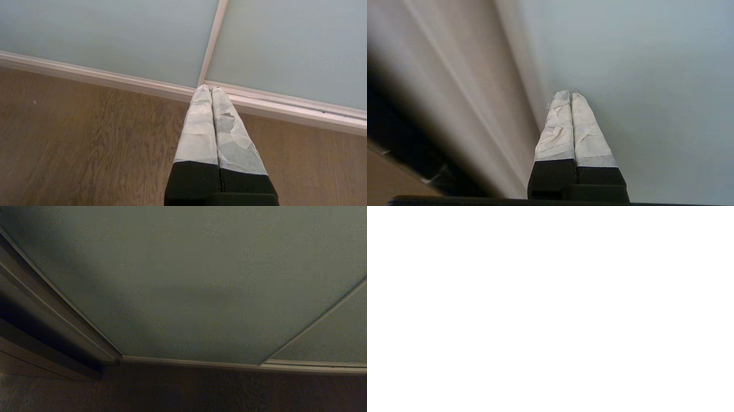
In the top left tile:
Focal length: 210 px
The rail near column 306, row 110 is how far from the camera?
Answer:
I'd estimate 748 millimetres.
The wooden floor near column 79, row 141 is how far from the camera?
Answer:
I'd estimate 713 millimetres.
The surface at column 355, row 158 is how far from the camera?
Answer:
I'd estimate 785 millimetres.
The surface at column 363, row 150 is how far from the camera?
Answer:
I'd estimate 800 millimetres.
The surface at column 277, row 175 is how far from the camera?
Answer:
I'd estimate 732 millimetres.
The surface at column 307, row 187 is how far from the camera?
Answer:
I'd estimate 722 millimetres.
